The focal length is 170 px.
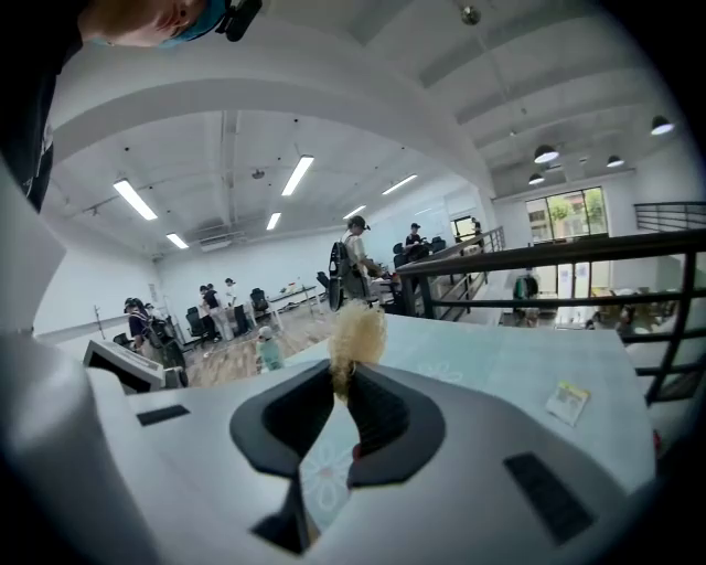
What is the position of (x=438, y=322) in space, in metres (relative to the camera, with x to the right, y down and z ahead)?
(0.433, 0.195, 0.695)

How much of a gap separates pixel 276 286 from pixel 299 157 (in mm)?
3771

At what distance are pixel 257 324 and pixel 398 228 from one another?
5223 millimetres

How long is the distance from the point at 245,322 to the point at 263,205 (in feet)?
10.917

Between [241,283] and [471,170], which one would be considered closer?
[471,170]

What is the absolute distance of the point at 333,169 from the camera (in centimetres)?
365.1

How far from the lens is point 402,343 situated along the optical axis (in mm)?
635

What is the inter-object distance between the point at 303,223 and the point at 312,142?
298.4 centimetres

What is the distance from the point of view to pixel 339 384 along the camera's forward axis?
0.302 ft

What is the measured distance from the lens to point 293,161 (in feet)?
9.708

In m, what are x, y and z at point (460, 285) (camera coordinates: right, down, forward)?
(1.253, 0.051, 1.584)

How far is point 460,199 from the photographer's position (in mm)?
3845

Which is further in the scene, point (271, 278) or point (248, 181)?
point (271, 278)

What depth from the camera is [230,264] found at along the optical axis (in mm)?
4596

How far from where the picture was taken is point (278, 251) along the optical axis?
17.035 feet

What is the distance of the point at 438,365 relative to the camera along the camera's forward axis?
444 mm

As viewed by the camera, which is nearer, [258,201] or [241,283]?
[258,201]

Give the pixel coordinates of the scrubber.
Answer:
[356, 336]
